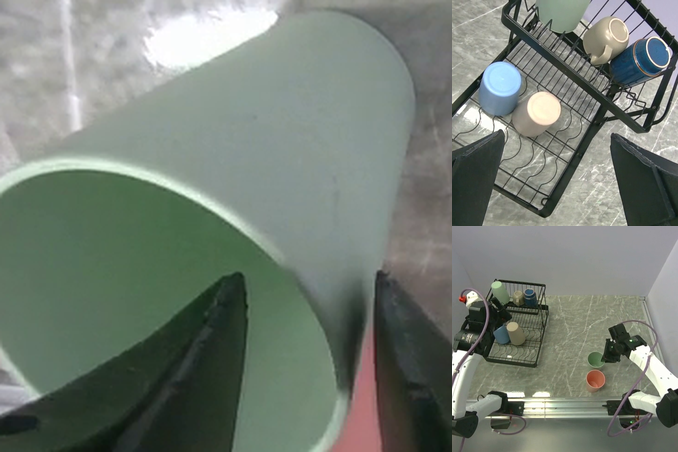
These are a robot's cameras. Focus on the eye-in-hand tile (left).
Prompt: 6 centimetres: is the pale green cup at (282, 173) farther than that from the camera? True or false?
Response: True.

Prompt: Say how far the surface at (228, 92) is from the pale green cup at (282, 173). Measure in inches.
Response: Looks like 1.2 inches.

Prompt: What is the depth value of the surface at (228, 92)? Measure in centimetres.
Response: I'd estimate 15.8 centimetres.

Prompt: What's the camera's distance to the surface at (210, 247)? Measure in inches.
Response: It's about 8.4 inches away.

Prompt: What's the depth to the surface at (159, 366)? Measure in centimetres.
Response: About 10.0 centimetres.

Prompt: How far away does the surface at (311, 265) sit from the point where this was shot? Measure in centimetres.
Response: Looks like 12.8 centimetres.

